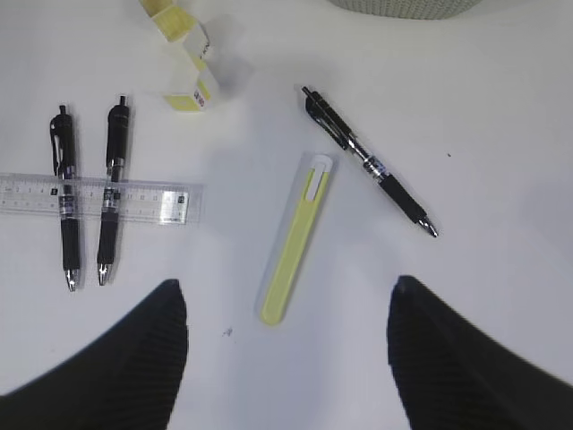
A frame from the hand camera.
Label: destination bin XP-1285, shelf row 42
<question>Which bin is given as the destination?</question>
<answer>XP-1285</answer>
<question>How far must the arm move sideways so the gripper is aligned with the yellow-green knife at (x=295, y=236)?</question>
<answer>right 1.2 centimetres</answer>
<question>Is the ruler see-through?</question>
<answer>Yes, it is.</answer>
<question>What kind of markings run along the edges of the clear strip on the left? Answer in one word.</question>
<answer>Graduations</answer>
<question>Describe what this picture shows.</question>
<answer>A white surface seen from above holds three black pens, a clear ruler, a slim yellow-green tool and some small yellow and white blocks, with two dark gripper fingers at the bottom edge.</answer>
